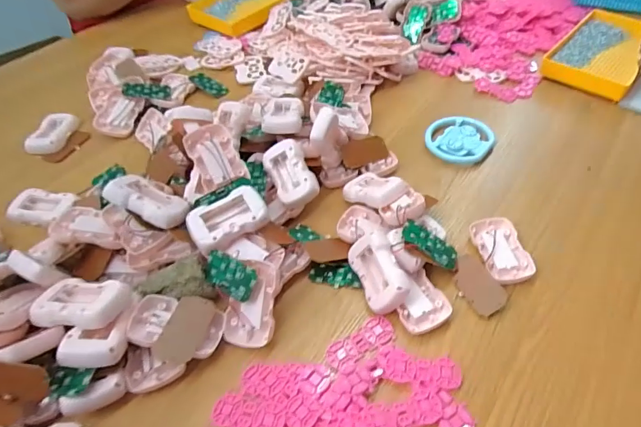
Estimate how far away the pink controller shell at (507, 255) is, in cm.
51.1
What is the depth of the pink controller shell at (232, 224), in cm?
48.5
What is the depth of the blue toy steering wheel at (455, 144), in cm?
64.4
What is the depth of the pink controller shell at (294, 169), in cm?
54.8
